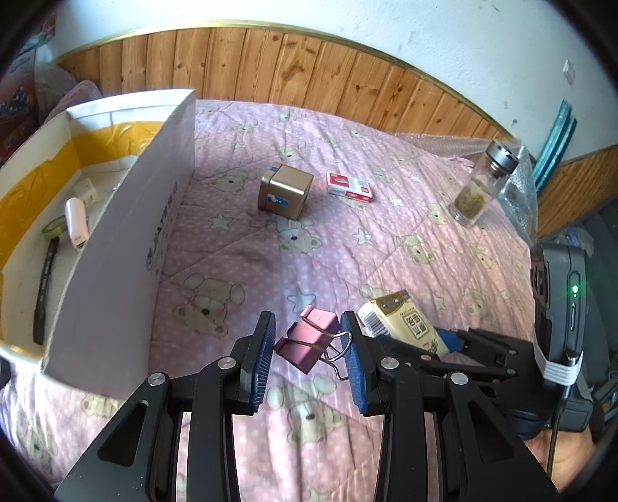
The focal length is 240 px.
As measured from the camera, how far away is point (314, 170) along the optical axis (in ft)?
1.209

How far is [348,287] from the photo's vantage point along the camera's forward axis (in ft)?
0.815

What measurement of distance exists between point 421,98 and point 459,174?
0.255m

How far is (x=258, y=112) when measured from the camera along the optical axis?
0.478 metres

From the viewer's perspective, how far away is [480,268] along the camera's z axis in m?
0.337

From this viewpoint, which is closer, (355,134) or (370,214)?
(370,214)

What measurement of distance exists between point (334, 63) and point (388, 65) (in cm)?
14.2

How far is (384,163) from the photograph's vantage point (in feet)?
1.527

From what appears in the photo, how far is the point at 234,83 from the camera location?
474 millimetres

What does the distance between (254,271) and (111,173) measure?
28.6cm

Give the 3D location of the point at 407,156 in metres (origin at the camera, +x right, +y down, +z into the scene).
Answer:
(0.256, -0.251, 0.523)

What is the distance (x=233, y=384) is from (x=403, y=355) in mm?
116

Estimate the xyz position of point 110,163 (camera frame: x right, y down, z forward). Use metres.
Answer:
(-0.297, -0.141, 0.251)

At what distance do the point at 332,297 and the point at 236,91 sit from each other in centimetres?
57.3

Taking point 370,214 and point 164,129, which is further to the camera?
point 370,214

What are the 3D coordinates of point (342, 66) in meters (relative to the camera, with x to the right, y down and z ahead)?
(0.090, -0.474, 0.452)

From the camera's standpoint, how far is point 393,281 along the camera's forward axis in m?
0.267

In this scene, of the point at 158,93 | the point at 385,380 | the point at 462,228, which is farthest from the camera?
the point at 462,228

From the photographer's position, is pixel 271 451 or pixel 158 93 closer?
pixel 271 451

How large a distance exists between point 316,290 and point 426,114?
0.646m

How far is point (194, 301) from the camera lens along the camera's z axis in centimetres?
19.5

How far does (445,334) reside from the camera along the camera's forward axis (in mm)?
172

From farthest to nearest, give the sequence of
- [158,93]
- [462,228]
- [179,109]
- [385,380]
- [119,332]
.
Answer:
[462,228] > [158,93] > [179,109] > [119,332] > [385,380]
